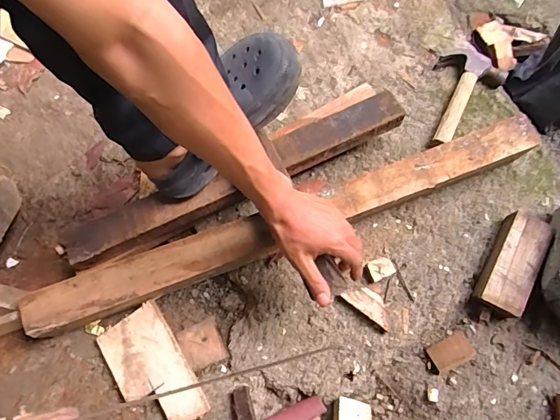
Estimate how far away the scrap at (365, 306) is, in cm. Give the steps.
Opposite edges: (340, 294), (388, 330)
True span: about 9.0 cm
Apparent span = sqrt((388 - 340)^2 + (330 - 294)^2) = 60 px
Focal length: about 420 px
Distance from the camera = focal length * true span / apparent span = 420 * 9.0 / 60 = 63.0 cm
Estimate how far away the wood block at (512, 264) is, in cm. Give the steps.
Opposite edges: (537, 215), (495, 311)
True span: about 16.1 cm
Apparent span = sqrt((537 - 495)^2 + (311 - 215)^2) = 105 px
Distance from the camera = focal length * true span / apparent span = 420 * 16.1 / 105 = 64.4 cm
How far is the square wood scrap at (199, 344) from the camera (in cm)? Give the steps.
Opposite edges: (194, 324), (213, 364)
True span: about 6.4 cm
Apparent span = sqrt((213 - 194)^2 + (364 - 324)^2) = 44 px
Distance from the camera = focal length * true span / apparent span = 420 * 6.4 / 44 = 61.1 cm
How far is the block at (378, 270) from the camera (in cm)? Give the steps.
Opposite edges: (366, 276), (394, 264)
True span: about 4.7 cm
Apparent span = sqrt((394 - 366)^2 + (276 - 264)^2) = 30 px
Distance from the camera = focal length * true span / apparent span = 420 * 4.7 / 30 = 65.8 cm
